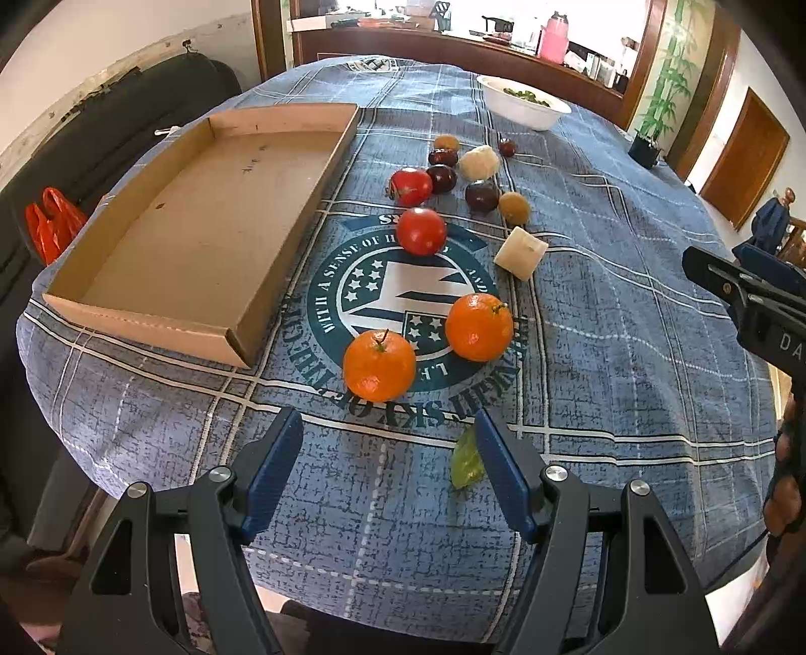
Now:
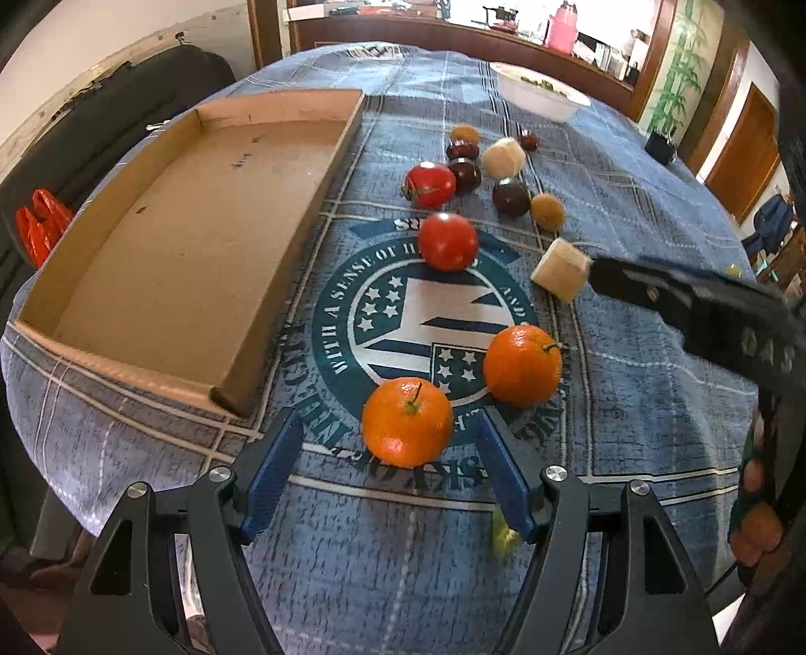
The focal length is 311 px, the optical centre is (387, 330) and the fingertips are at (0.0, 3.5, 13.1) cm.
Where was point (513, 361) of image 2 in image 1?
[469, 322]
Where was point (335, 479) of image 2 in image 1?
[320, 414]
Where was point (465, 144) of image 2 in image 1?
[445, 152]
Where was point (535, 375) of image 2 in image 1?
[488, 334]
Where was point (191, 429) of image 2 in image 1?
[203, 378]
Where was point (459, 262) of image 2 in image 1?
[429, 248]
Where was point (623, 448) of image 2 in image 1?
[580, 405]
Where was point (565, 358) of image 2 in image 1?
[523, 327]
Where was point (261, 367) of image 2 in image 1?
[265, 328]
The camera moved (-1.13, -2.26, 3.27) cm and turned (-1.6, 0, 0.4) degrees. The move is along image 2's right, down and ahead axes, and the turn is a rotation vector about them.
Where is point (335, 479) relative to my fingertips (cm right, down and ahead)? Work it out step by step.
In image 1: (320, 414)
Lens distortion: too large to triangulate
Depth by eye ~ 11.2 cm
Right of the camera ~ -2.1 cm
Down from the camera ~ 5.9 cm
From the fingertips = (right, down, depth) - fingertips = (-2.1, 5.9, 11.2) - (0.0, 3.5, 13.1) = (-2.1, 2.4, -1.9) cm
Between the fingers? no
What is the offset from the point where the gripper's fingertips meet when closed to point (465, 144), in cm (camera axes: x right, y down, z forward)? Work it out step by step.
In image 1: (445, 152)
Lens distortion: too large to triangulate
Depth by eye ~ 22.0 cm
Right of the camera ~ 6.5 cm
Down from the camera ~ -15.4 cm
From the fingertips = (right, down, depth) - fingertips = (6.5, -15.4, 22.0) - (0.0, 3.5, 13.1) = (6.5, -18.9, 8.9) cm
Between the fingers? no
